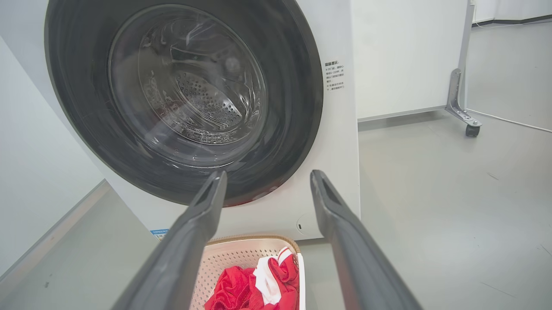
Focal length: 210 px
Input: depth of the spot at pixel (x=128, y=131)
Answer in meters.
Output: 0.46
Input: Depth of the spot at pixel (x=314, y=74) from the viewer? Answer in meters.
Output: 0.36
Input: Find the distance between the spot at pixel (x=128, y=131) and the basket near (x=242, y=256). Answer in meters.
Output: 0.40
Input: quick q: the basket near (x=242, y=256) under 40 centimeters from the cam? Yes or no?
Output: No
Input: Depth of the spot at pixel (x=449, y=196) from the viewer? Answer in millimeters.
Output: 672
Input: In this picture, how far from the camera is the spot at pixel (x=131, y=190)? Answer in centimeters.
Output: 55
